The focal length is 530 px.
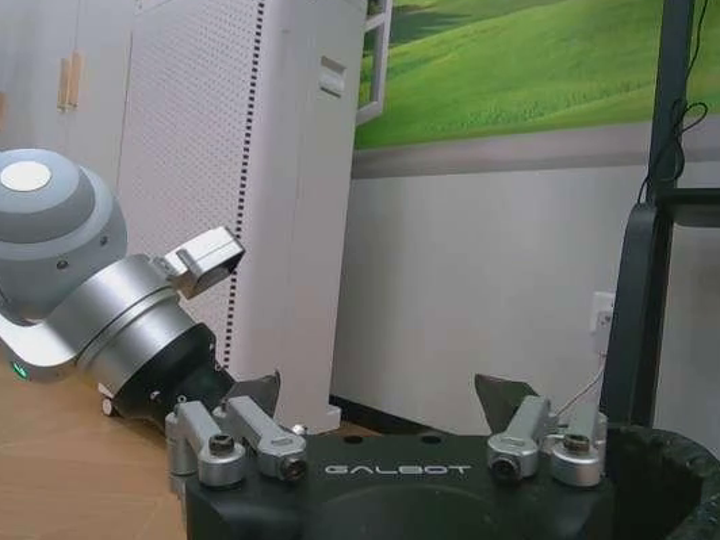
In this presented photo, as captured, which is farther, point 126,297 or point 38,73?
point 38,73

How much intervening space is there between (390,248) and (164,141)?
610 millimetres

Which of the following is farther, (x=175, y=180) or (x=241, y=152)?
(x=175, y=180)

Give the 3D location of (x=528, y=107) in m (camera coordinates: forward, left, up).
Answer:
(1.172, -0.372, 0.360)

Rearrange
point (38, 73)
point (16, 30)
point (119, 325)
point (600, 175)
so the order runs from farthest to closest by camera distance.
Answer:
point (16, 30) > point (38, 73) > point (600, 175) > point (119, 325)

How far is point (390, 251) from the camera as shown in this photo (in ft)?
4.594

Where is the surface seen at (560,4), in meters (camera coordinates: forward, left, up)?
(1.133, -0.432, 0.571)

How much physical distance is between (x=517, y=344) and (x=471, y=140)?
489 millimetres

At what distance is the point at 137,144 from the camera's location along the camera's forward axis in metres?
1.264

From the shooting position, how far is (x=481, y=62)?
1.255 m

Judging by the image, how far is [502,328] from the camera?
3.886 ft

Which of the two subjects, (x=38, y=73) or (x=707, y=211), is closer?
(x=707, y=211)

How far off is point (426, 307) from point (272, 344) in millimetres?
438

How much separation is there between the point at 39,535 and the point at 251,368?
16.12 inches

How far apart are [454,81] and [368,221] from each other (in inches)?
16.49

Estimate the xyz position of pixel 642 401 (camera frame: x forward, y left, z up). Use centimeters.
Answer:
(86.9, -46.2, -21.6)

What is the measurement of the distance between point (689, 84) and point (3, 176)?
42.91 inches

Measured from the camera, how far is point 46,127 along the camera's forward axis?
69.11 inches

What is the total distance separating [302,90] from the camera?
41.22 inches

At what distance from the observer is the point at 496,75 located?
4.024 feet

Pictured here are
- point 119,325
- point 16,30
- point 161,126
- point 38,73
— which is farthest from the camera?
point 16,30

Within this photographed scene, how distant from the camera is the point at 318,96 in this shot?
108.3 cm

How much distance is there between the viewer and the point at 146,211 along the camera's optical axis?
47.80 inches
